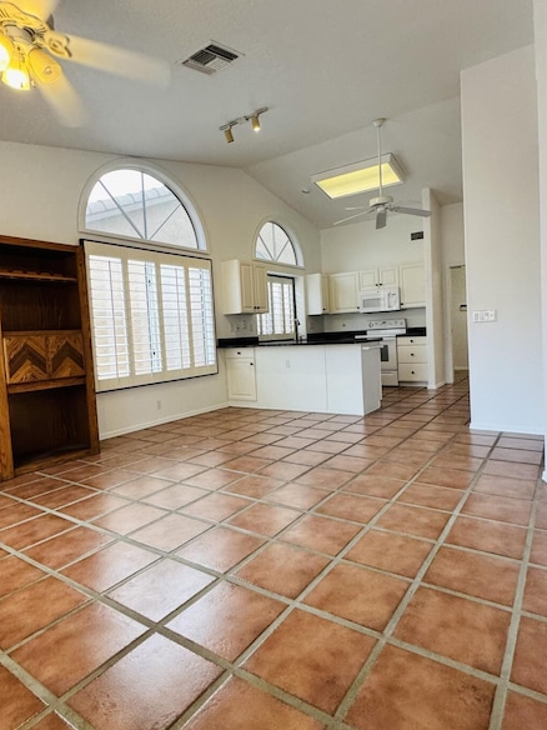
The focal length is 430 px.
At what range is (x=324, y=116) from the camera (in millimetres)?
4849

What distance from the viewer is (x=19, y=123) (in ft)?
12.4

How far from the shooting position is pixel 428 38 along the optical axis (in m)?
3.39

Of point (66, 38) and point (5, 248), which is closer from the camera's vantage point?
point (66, 38)

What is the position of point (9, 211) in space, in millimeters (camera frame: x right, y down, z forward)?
(-2487, -1456, 4103)

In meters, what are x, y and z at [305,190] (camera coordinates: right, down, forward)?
(0.55, -2.94, 7.12)

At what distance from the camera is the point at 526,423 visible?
402 cm

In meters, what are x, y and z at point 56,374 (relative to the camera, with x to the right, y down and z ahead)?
(-1.95, 0.07, 3.95)

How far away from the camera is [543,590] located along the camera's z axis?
1.75 meters

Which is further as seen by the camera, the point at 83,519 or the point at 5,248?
the point at 5,248

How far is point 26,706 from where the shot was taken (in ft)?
4.49

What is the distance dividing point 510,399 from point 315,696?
3.54 m

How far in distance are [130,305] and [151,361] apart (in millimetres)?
728

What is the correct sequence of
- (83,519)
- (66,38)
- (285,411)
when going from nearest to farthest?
(66,38) < (83,519) < (285,411)

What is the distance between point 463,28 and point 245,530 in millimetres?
4045

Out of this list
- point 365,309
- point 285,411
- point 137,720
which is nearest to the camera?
point 137,720

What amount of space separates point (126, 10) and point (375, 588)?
11.7 feet

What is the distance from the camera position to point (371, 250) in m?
8.09

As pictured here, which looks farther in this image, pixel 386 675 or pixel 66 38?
pixel 66 38

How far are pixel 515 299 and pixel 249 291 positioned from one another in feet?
12.0

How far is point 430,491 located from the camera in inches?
109

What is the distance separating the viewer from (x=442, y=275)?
6946 millimetres

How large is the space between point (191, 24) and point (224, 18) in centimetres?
23
